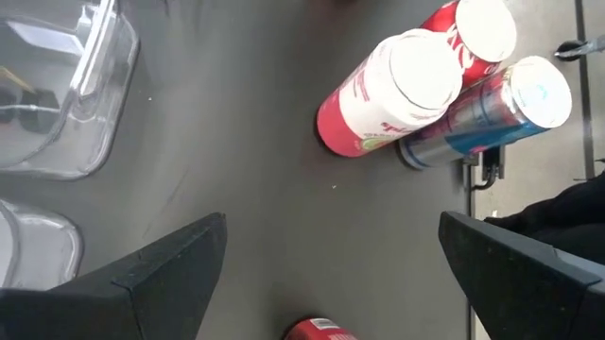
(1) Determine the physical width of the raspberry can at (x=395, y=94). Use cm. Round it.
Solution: Approximately 6 cm.
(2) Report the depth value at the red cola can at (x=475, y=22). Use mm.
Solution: It's roughly 209 mm from the lens.
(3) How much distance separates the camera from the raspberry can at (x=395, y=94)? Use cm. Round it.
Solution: It's 20 cm away.
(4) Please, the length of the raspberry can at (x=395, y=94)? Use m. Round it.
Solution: Looks like 0.12 m.
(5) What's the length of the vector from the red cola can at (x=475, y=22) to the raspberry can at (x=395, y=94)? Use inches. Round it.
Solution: Estimated: 3 in.
